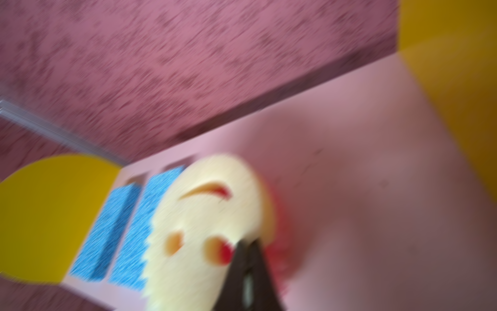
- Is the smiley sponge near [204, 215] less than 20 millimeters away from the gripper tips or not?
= No.
